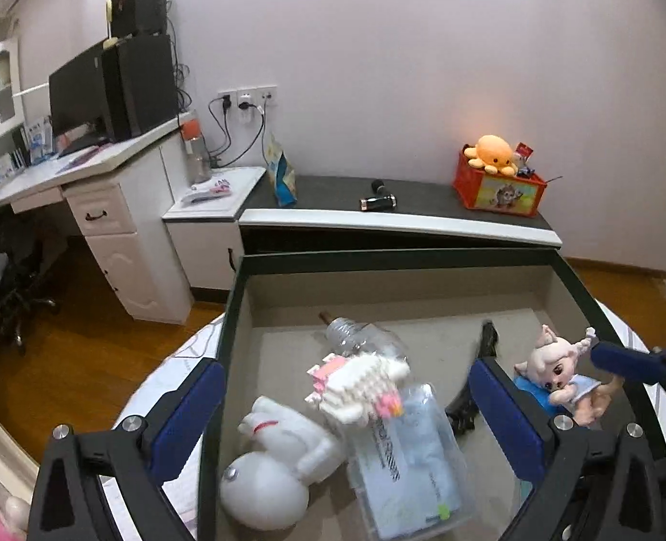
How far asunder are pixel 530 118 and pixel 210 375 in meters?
1.362

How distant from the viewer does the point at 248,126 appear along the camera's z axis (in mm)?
1059

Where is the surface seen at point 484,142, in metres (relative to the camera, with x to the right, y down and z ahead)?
(0.530, -0.458, 0.880)

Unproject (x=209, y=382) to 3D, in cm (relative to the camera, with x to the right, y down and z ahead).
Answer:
(-4.4, 3.9, 9.4)

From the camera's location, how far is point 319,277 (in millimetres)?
223

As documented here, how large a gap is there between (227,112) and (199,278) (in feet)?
2.234

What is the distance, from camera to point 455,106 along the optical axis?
94.5 centimetres

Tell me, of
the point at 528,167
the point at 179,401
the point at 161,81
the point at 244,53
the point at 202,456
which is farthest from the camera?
the point at 528,167

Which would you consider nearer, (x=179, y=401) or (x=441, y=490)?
(x=179, y=401)

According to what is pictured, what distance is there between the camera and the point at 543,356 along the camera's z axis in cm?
15.9

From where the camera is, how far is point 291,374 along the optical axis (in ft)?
0.650

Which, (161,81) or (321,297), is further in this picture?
(161,81)

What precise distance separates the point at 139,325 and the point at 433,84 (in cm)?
155.0

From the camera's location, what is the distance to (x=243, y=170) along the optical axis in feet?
3.742

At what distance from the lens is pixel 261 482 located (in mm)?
106

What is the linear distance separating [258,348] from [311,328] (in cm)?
4.4

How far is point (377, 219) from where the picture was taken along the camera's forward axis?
0.926 m

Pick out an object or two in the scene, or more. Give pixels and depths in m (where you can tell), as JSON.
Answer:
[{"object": "doll", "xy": [558, 371], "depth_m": 0.148}, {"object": "dark-rimmed beige box", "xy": [400, 285], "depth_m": 0.230}, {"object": "monitor", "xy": [77, 94]}, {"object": "low dark-topped cabinet", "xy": [400, 198], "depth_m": 1.039}, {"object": "black comb", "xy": [463, 413], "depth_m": 0.162}, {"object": "clear bottle", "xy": [362, 338]}]
